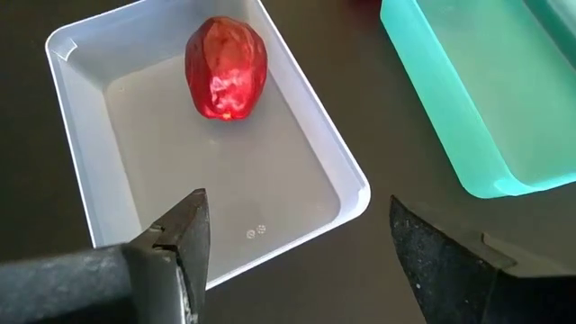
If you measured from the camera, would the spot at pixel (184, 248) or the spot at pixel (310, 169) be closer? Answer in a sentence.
The spot at pixel (184, 248) is nearer.
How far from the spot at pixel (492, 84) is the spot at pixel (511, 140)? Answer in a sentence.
It's about 68 millimetres.
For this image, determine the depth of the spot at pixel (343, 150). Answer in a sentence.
Its depth is about 222 millimetres.
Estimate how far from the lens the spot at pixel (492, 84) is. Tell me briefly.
Maybe 318 millimetres.
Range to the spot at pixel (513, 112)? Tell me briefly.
About 305 millimetres.
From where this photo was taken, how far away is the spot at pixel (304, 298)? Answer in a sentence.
I'd say 250 millimetres.
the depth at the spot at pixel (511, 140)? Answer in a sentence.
I'd say 294 millimetres.
